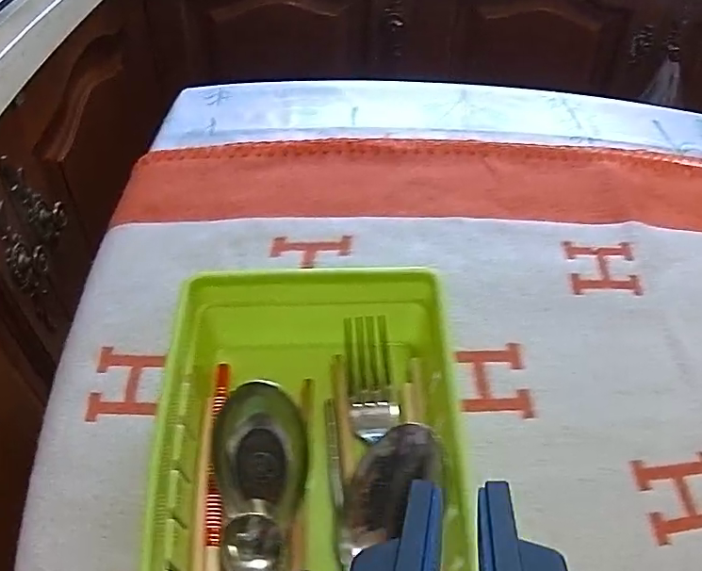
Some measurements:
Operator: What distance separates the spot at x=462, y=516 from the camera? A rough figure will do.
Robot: 19 cm
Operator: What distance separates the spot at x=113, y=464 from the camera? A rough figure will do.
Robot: 25 cm
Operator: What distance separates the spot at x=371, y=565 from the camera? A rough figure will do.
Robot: 9 cm
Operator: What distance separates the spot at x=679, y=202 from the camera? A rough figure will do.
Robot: 38 cm
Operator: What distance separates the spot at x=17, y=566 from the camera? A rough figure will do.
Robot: 21 cm
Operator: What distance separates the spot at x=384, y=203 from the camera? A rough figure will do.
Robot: 37 cm
